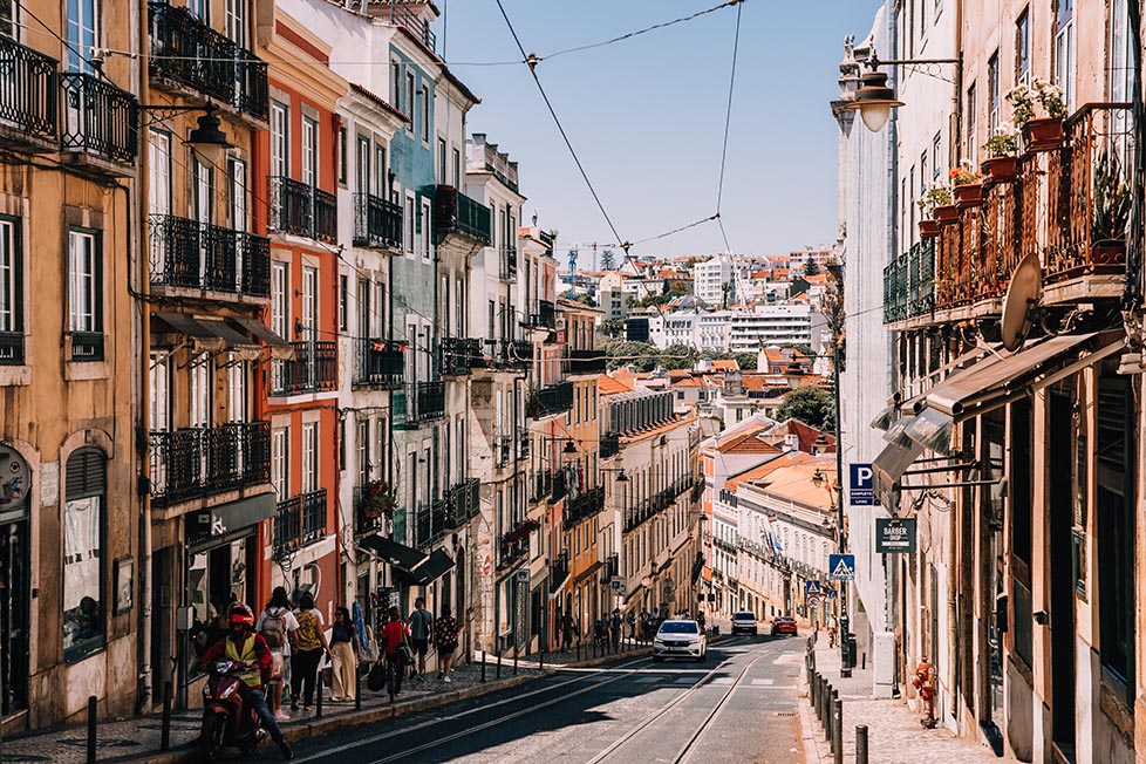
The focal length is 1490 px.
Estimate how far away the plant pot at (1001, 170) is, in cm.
1215.6
